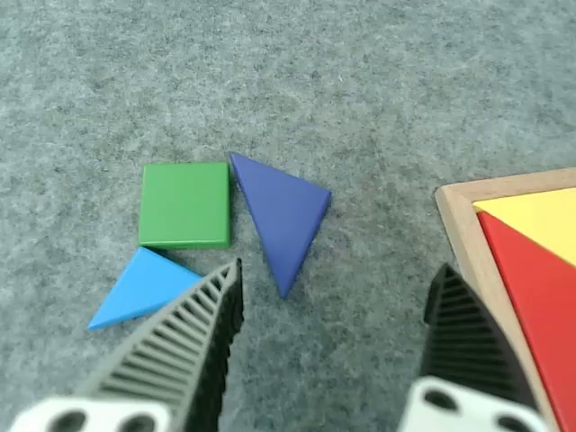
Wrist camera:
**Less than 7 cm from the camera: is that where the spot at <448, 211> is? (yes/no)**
no

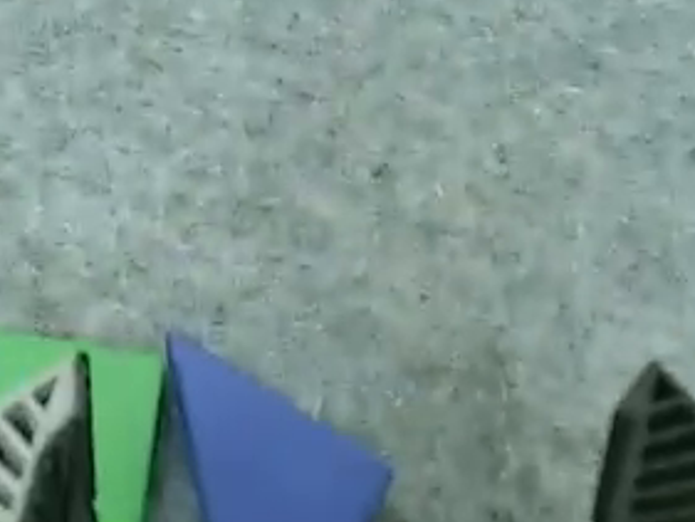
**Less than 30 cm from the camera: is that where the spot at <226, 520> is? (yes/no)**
yes

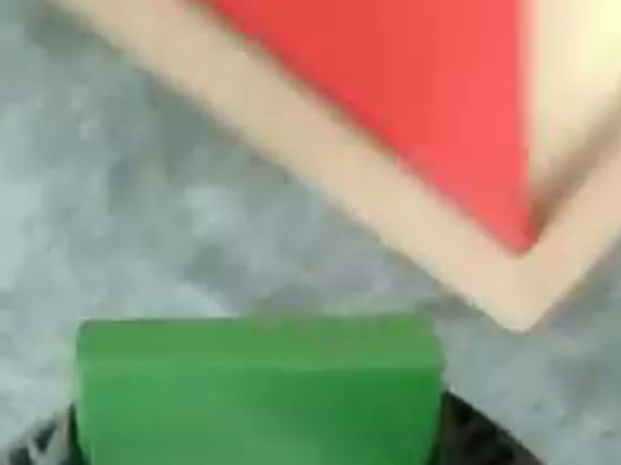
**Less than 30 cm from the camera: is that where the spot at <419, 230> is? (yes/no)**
yes

